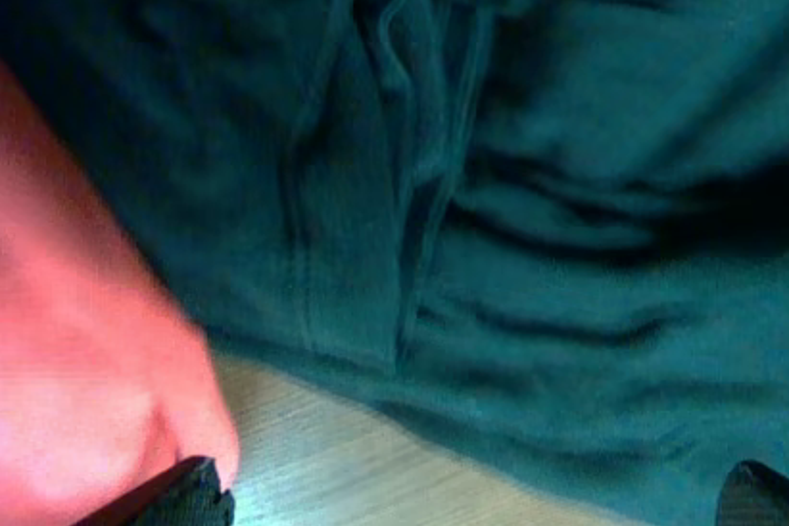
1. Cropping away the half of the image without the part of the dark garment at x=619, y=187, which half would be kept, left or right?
right
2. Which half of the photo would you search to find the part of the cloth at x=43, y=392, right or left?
left
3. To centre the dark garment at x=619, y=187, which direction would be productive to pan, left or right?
right
